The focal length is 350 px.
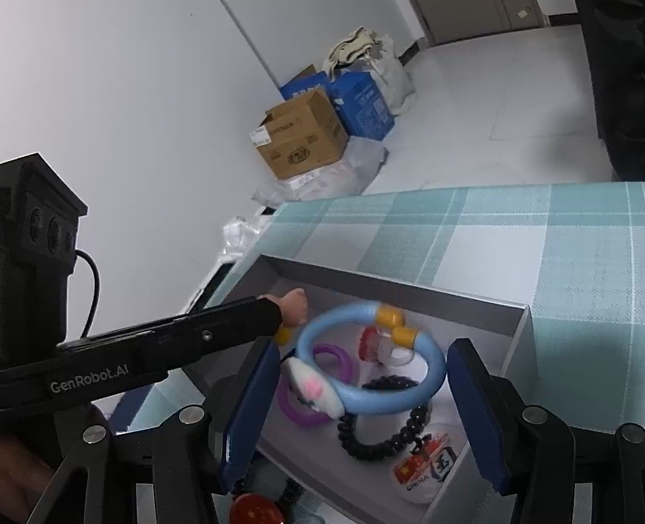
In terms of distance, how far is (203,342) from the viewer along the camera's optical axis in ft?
0.46

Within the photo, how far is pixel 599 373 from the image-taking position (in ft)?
0.41

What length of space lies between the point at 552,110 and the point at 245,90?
3.660 ft

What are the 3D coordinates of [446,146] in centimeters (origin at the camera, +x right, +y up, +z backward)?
(42.3, 40.2, -112.3)

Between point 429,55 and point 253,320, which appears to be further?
point 429,55

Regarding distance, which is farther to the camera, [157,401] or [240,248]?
[240,248]

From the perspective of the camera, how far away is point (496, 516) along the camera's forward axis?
112 millimetres

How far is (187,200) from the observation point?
1087 mm

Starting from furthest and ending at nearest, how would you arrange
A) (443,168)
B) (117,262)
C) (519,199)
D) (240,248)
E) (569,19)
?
(569,19) → (240,248) → (443,168) → (117,262) → (519,199)

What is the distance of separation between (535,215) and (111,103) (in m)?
1.11

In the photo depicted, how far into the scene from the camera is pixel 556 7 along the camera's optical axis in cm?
136.7

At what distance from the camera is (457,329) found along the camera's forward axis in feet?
0.51

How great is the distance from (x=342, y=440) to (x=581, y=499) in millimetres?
127

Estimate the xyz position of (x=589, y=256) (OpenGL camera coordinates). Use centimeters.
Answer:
(15.9, 0.2, -16.9)

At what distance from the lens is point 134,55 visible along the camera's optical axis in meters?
0.86

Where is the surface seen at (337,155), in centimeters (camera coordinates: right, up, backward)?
(4.6, 35.2, -113.5)

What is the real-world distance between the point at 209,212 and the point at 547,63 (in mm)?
1588

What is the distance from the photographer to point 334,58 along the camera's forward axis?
50.51 inches

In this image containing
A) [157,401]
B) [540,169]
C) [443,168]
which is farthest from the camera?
[443,168]

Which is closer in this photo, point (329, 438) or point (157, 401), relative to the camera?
point (329, 438)

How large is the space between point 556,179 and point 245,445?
0.97 meters

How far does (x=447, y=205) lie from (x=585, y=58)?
159.3cm

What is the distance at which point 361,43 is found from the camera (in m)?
1.21
